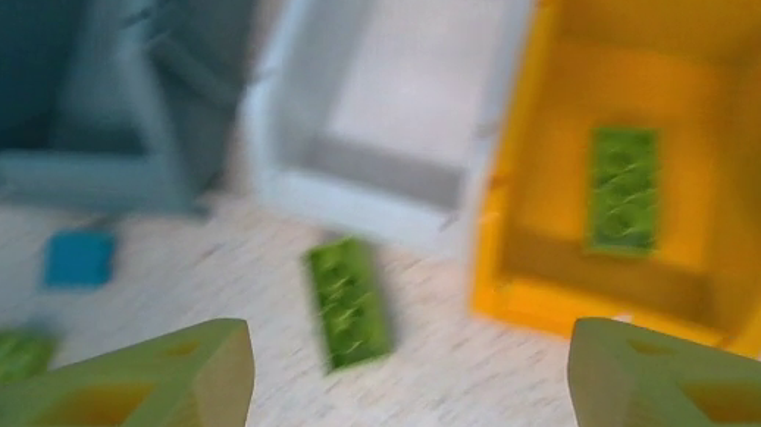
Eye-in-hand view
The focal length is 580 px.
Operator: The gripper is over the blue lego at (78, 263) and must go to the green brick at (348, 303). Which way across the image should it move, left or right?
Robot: right
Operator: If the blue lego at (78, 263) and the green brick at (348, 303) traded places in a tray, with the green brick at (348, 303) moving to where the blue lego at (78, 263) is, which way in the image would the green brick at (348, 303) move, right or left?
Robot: left
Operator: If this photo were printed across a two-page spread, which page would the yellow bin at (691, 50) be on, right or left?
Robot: right
